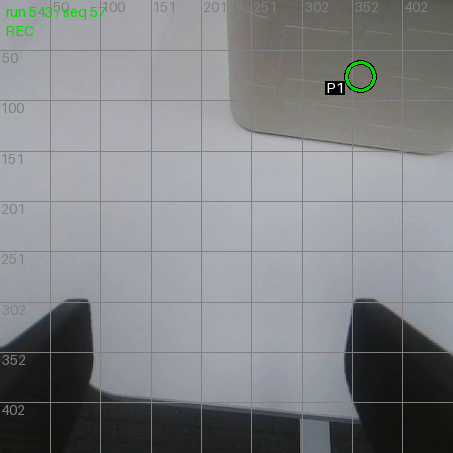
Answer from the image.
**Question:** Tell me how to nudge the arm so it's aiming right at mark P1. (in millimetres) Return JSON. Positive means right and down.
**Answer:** {"right_mm": 108, "down_mm": -40}

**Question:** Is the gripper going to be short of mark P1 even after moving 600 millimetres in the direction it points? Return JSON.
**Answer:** {"answer": false}

